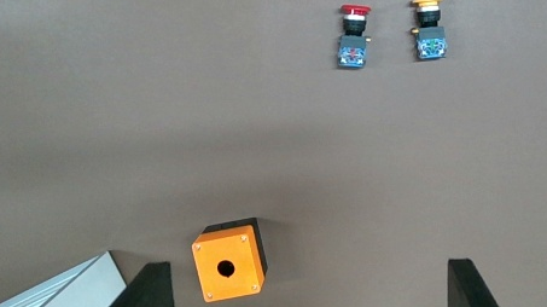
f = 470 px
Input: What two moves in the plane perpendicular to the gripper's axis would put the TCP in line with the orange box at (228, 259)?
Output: left 12.3 centimeters, down 18.4 centimeters
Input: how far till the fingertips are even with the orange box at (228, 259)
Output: 39.1 centimeters
